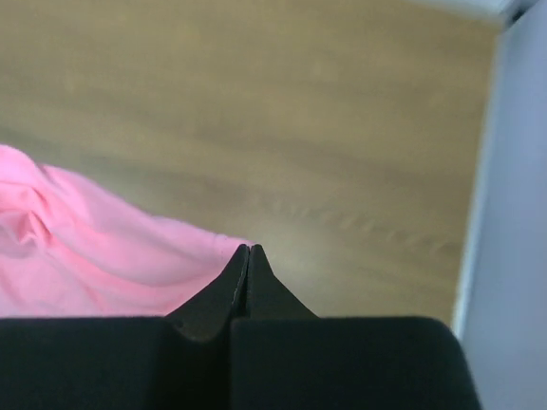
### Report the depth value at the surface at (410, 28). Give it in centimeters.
41.1 centimeters

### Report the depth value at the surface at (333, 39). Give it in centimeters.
39.8 centimeters

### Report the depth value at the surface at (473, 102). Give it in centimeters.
40.6 centimeters

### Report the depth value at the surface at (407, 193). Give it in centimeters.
38.2 centimeters

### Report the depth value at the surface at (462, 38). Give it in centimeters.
41.7 centimeters

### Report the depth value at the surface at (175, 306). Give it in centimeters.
33.7 centimeters

